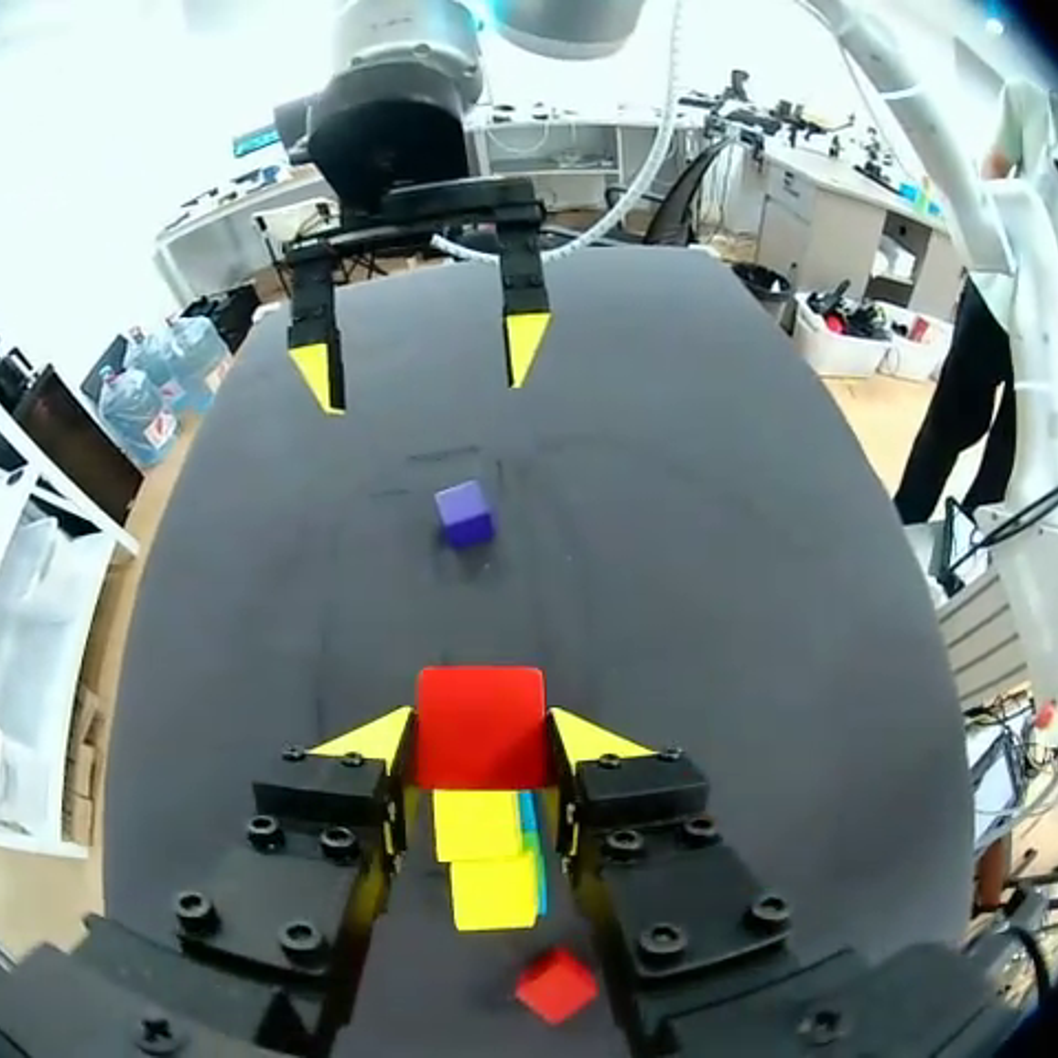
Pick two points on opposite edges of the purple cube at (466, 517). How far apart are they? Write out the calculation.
Actual span ~ 4.2 cm
Opposite edges: (458, 485), (473, 545)
Span in pixels = sqrt((473 - 458)**2 + (545 - 485)**2) = 62 px
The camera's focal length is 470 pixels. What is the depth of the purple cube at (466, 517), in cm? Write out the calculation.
Distance = focal length * actual span / span in pixels = 470 * 4.2 / 62 = 31.8 cm
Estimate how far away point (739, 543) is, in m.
0.29
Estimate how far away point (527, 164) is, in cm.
188.4
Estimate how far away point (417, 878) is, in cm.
21.3
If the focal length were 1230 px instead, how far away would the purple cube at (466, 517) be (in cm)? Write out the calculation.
Distance = focal length * actual span / span in pixels = 1230 * 4.2 / 62 = 83.3 cm
